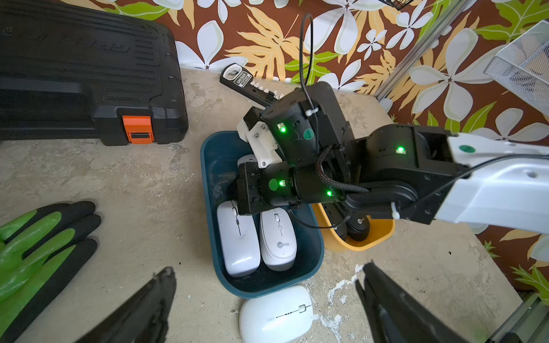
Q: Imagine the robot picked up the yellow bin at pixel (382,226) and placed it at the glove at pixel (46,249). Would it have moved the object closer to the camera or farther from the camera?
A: Closer
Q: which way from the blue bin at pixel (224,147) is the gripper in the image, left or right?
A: Right
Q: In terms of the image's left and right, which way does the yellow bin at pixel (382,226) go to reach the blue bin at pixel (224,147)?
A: Left
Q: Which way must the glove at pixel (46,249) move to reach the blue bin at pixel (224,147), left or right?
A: Right
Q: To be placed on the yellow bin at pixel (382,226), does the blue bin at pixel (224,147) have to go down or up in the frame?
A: Down
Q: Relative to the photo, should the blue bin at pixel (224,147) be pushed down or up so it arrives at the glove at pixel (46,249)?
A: Down
